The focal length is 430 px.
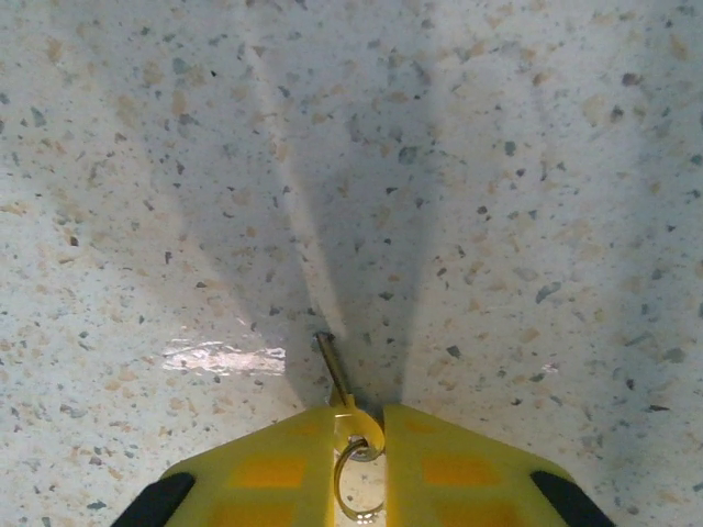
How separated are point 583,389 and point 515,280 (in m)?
0.03

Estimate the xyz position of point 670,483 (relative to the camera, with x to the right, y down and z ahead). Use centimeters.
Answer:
(6.6, 4.5, 8.8)

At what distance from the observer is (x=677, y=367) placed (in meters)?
0.08

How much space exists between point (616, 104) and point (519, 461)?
6.1 centimetres

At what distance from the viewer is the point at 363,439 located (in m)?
0.09

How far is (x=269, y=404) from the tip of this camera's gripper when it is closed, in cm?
2.1

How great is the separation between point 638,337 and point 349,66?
74 mm

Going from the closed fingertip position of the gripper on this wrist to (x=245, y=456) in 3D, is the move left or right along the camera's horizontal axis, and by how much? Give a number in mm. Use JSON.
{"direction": "left", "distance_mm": 19}

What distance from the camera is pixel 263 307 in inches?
3.56

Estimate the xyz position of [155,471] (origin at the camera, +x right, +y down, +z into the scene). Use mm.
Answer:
(-50, 51, 107)

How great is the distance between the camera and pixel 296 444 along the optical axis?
7.4 centimetres

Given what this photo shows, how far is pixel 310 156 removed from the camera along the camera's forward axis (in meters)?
0.08

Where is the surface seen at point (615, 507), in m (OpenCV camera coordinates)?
(0.056, 0.052, 0.091)

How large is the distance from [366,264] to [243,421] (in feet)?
0.16

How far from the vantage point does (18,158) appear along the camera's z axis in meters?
0.09

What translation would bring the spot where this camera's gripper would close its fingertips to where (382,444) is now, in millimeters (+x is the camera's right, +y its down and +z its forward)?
(5, 4, 0)

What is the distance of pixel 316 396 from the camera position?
94 millimetres

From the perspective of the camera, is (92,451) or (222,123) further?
(92,451)

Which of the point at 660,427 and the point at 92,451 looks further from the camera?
the point at 92,451

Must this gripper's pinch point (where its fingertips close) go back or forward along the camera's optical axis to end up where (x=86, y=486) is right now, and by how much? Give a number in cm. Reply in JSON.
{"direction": "forward", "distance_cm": 1.9}

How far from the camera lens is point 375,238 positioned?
83 mm

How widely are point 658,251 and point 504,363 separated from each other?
0.03 m

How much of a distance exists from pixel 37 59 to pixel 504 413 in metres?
0.12

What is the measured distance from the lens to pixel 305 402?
0.312 feet
